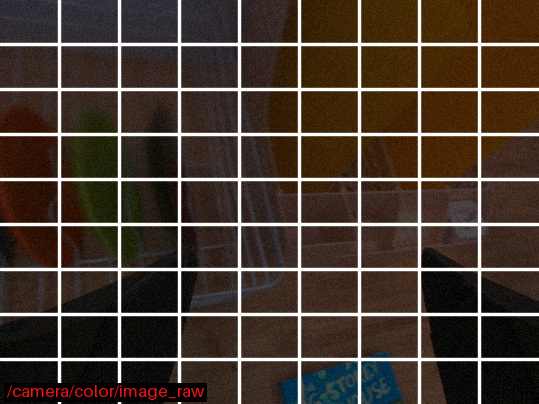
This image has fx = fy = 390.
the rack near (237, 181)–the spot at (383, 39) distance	0.267 meters.
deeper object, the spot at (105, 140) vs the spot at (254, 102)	The spot at (254, 102).
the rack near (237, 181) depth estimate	0.521 meters.
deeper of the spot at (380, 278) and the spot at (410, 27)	The spot at (380, 278).
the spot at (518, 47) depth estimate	0.377 meters.
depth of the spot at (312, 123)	0.445 meters.
